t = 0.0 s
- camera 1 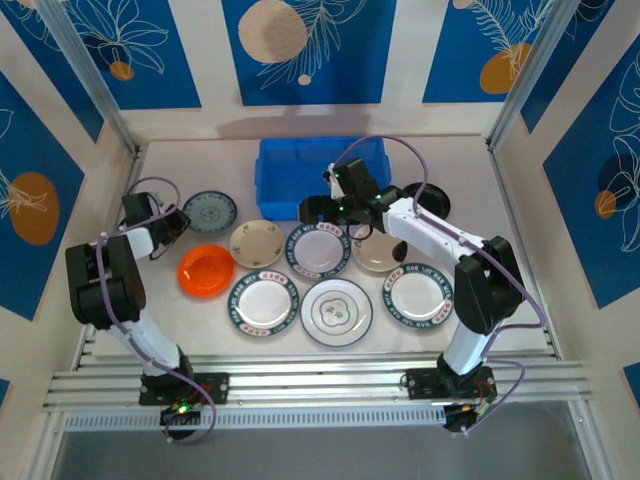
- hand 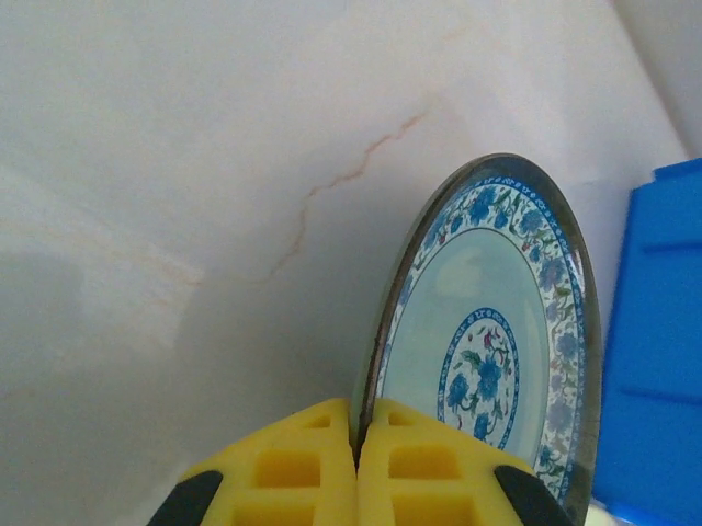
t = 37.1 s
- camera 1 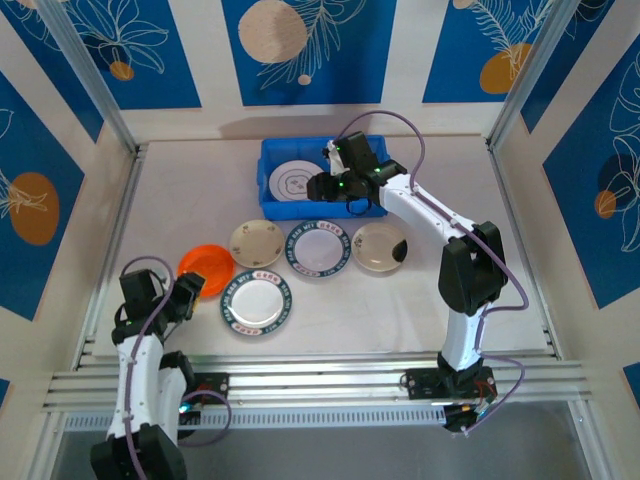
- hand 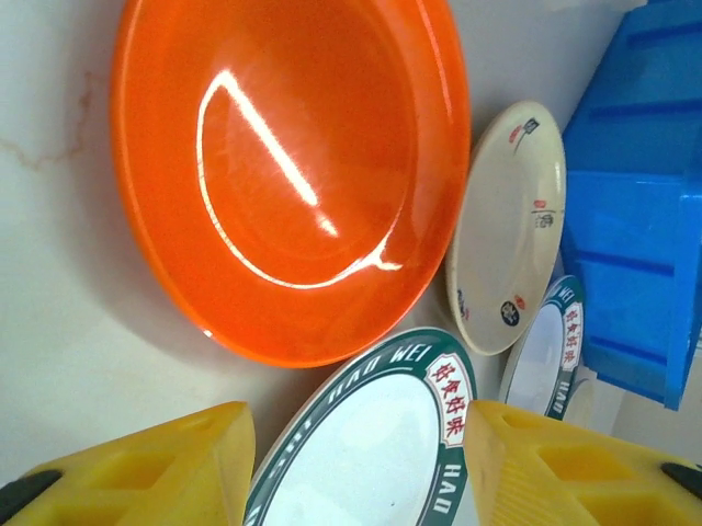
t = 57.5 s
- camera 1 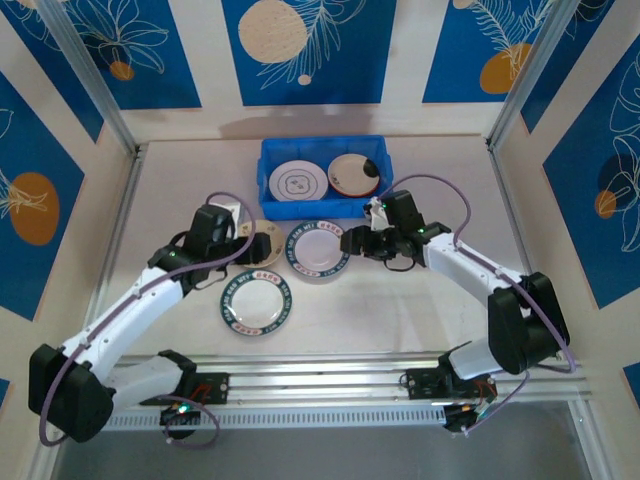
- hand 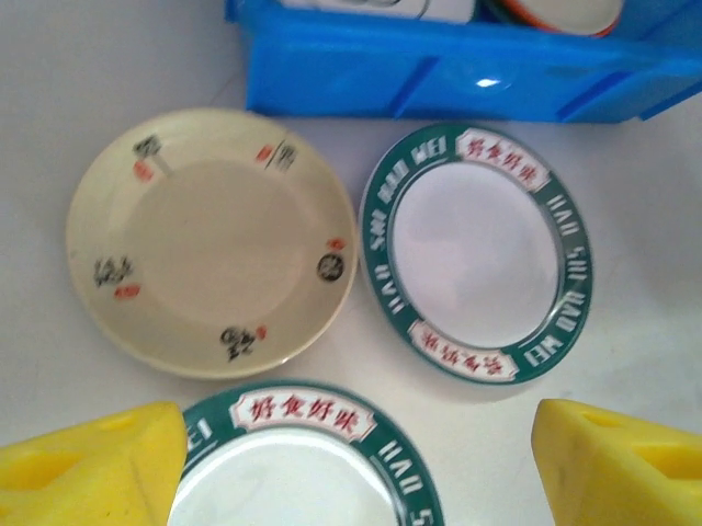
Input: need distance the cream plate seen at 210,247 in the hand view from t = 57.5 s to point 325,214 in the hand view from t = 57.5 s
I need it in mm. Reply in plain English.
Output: The distance from the cream plate seen at 210,247 in the hand view from t = 57.5 s to point 325,214 in the hand view from t = 57.5 s is 70 millimetres.
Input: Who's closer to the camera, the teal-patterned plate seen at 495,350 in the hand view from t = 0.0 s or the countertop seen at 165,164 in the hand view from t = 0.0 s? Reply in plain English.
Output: Depth-wise, of the teal-patterned plate seen at 495,350 in the hand view from t = 0.0 s and the countertop seen at 165,164 in the hand view from t = 0.0 s, the nearer is the countertop.
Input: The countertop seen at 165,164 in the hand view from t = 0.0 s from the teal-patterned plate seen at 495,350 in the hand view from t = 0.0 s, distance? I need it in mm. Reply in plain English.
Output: Straight-line distance, the countertop seen at 165,164 in the hand view from t = 0.0 s to the teal-patterned plate seen at 495,350 in the hand view from t = 0.0 s: 121 millimetres.
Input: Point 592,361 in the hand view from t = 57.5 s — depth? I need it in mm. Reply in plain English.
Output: The estimated depth of point 592,361 in the hand view from t = 57.5 s from the camera is 314 millimetres.
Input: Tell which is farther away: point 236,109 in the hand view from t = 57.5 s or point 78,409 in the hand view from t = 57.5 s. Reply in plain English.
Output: Comparing point 78,409 in the hand view from t = 57.5 s and point 236,109 in the hand view from t = 57.5 s, the more distant object is point 236,109 in the hand view from t = 57.5 s.
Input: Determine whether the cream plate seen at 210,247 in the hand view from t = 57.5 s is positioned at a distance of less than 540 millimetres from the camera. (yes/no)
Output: yes
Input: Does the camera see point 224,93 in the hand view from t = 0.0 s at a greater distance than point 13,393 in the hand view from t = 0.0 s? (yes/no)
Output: yes
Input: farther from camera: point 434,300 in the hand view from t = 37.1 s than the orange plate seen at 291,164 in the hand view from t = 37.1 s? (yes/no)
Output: yes
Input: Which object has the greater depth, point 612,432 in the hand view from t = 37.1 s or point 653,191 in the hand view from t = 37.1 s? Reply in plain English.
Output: In terms of distance to the camera, between point 612,432 in the hand view from t = 37.1 s and point 653,191 in the hand view from t = 37.1 s the larger belongs to point 612,432 in the hand view from t = 37.1 s.
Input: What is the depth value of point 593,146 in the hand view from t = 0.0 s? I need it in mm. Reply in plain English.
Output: Point 593,146 in the hand view from t = 0.0 s appears at a camera distance of 277 millimetres.
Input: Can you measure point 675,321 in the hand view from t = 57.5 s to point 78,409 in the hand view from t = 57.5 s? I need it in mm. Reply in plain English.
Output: The straight-line distance between point 675,321 in the hand view from t = 57.5 s and point 78,409 in the hand view from t = 57.5 s is 424 millimetres.
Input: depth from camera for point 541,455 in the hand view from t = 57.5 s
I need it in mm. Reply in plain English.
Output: The image puts point 541,455 in the hand view from t = 57.5 s at a depth of 91 millimetres.
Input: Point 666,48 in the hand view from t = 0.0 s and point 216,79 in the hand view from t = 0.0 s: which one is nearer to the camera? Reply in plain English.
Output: Between point 666,48 in the hand view from t = 0.0 s and point 216,79 in the hand view from t = 0.0 s, the lens is nearest to point 216,79 in the hand view from t = 0.0 s.
